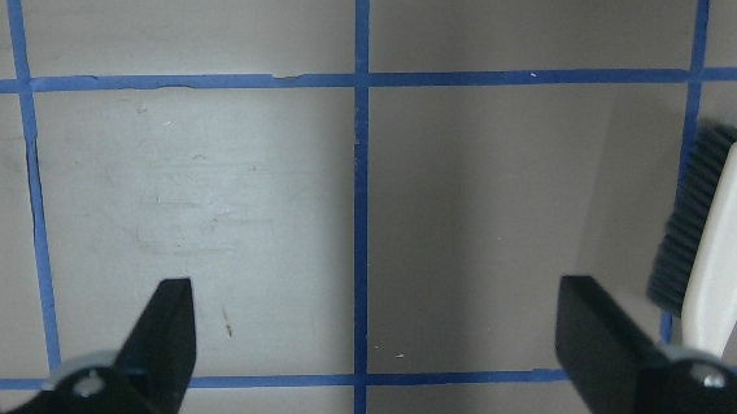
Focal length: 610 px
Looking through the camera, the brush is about forty-two centimetres away.
